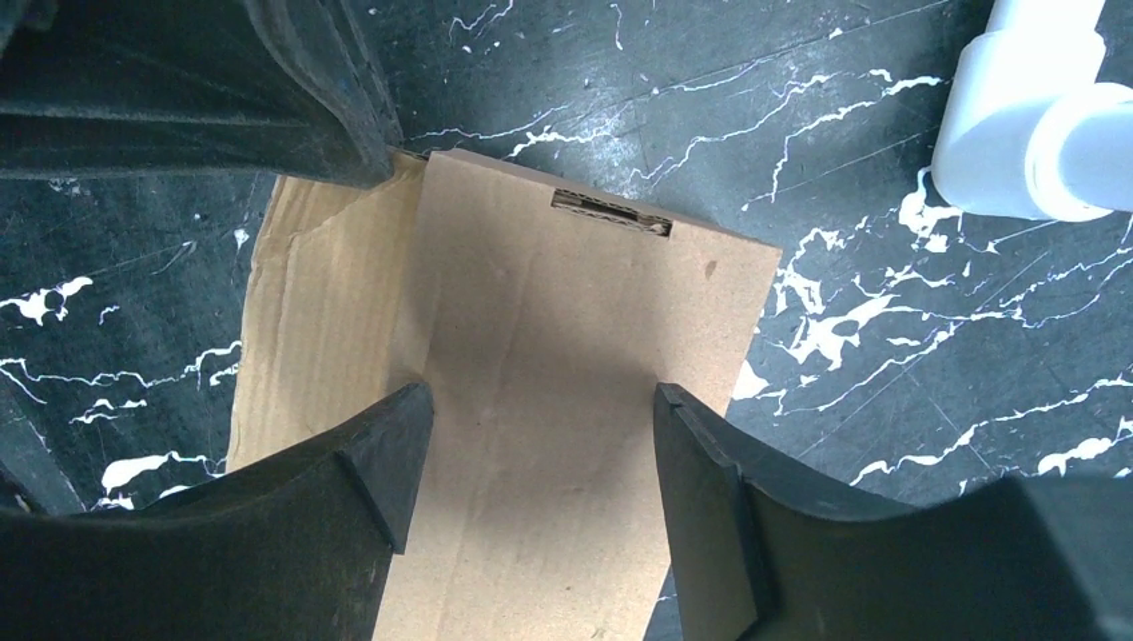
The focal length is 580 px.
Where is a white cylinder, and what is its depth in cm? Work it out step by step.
Position in the image: (1096, 159)
Endpoints: (1096, 114), (1096, 204)
Apparent size = 204 - 114 = 90 px
Actual size ≈ 2.1 cm
Depth = focal length * actual size / apparent size = 580 * 2.1 / 90 = 13.5 cm
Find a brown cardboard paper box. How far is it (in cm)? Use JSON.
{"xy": [552, 299], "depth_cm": 14.4}
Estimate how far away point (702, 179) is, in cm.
19.0
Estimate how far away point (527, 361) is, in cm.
14.8
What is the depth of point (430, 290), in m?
0.142
